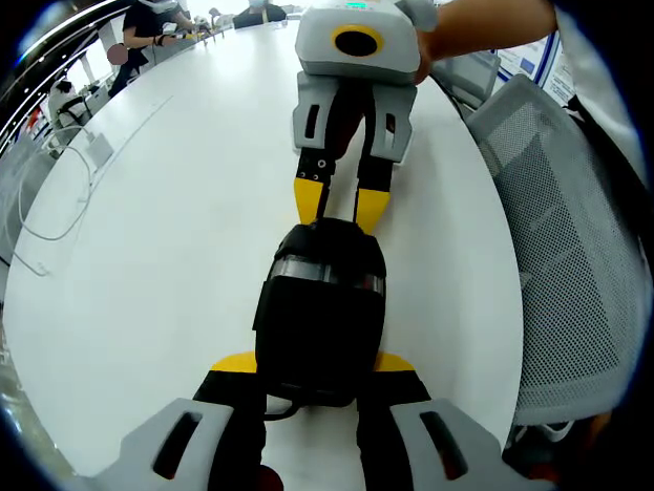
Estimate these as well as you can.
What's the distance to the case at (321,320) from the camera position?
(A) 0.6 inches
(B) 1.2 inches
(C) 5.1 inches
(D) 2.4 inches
D
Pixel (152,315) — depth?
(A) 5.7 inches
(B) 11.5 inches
A
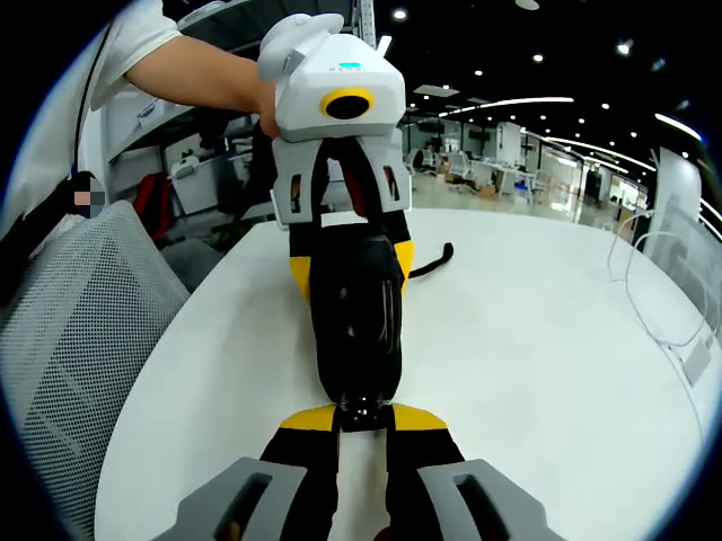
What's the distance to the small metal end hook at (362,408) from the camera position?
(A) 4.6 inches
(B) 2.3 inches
A
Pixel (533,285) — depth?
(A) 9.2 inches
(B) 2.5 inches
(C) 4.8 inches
A
